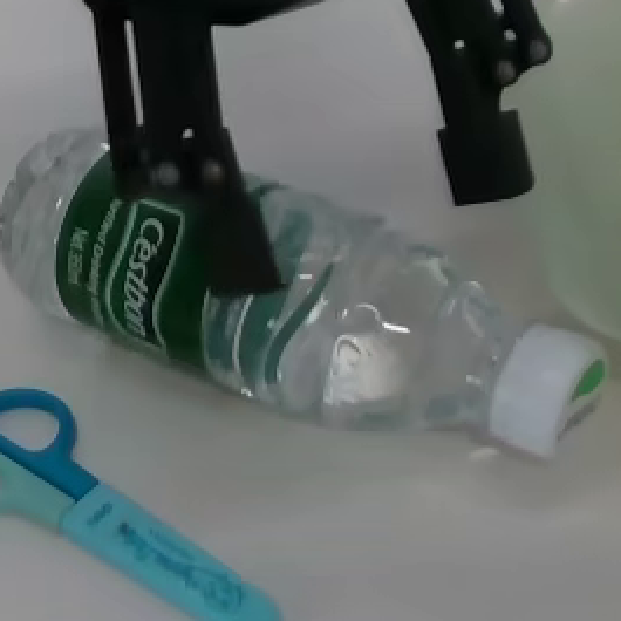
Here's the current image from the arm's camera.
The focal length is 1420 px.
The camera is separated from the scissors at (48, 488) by 0.40 m.
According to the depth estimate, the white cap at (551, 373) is 0.35 m from the camera.
